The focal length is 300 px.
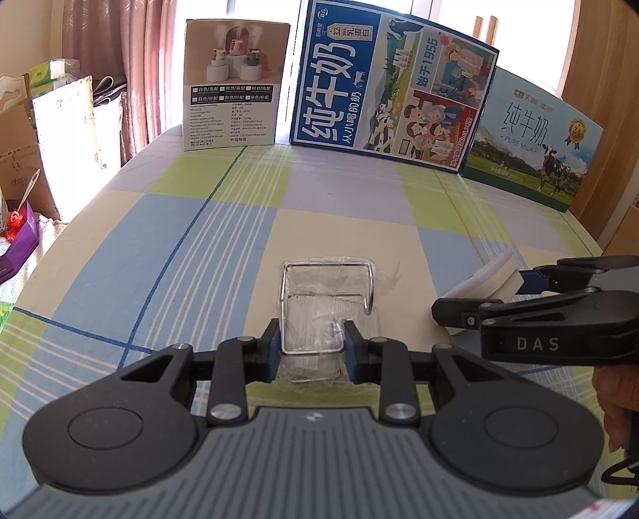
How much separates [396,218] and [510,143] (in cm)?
28.6

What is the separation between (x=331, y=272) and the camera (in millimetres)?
169

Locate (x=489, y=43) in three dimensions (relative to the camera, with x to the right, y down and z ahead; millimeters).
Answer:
(538, -645, 620)

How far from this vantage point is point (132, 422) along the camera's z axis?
0.05m

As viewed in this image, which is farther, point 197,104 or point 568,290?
point 197,104

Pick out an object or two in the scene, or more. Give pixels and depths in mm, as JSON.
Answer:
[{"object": "blue milk carton", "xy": [393, 84], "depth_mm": 352}, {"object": "green milk carton", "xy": [535, 148], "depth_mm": 381}, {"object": "humidifier box", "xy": [233, 80], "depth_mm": 323}, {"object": "checked tablecloth", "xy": [159, 260], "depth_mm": 216}]

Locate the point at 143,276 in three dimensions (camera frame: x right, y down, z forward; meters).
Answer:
(-0.130, 0.018, 0.201)

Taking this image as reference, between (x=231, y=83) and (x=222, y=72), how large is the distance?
20mm

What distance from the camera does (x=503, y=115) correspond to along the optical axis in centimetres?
36.2

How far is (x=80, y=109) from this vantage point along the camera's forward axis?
707 mm

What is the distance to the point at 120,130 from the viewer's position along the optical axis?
42.14 inches

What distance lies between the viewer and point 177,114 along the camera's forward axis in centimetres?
120.0

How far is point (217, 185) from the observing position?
308mm

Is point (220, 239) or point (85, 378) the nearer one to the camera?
point (85, 378)

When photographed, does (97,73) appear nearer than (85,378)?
No

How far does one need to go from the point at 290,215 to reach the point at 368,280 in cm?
13.7

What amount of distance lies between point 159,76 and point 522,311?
4.844ft

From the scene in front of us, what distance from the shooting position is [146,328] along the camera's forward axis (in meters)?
0.17
